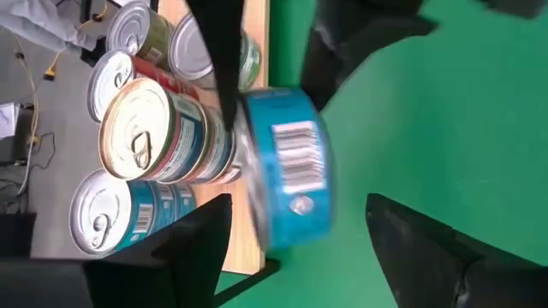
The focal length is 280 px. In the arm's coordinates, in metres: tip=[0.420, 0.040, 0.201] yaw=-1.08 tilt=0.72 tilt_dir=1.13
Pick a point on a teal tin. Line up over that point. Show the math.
Teal tin: pixel (280, 132)
Spot straight below the gripper: (306, 205)
Offset right in the picture ≈ -0.007 m
Offset up in the picture ≈ 0.030 m
Picture right, in the arm's axes = (cos(yaw), sin(yaw)) = (cos(-1.08), sin(-1.08)) = (0.471, -0.882)
Picture up, in the arm's axes = (-sin(yaw), cos(yaw)) = (0.882, 0.471)
Move = offset right × picture right + offset up × picture up = -0.007 × (0.471, -0.882) + 0.030 × (0.882, 0.471) = (0.023, 0.020) m
Goal = tip + move = (0.420, 0.040) + (0.023, 0.020) = (0.443, 0.060) m
Length of the move = √(0.023² + 0.020²) = 0.030 m
Lined up already (within 0.02 m)? 0.030 ≥ 0.02, so no
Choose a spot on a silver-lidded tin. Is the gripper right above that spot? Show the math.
Silver-lidded tin: pixel (191, 65)
Spot straight below the gripper: (306, 205)
Offset right in the picture ≈ -0.162 m
Offset up in the picture ≈ 0.152 m
Picture right, in the arm's axes = (cos(yaw), sin(yaw)) = (cos(-1.08), sin(-1.08)) = (0.471, -0.882)
Picture up, in the arm's axes = (-sin(yaw), cos(yaw)) = (0.882, 0.471)
Move = offset right × picture right + offset up × picture up = -0.162 × (0.471, -0.882) + 0.152 × (0.882, 0.471) = (0.058, 0.214) m
Goal = tip + move = (0.420, 0.040) + (0.058, 0.214) = (0.478, 0.254) m
Length of the move = √(0.058² + 0.214²) = 0.222 m
Lined up (within 0.02 m)? 0.222 ≥ 0.02, so no
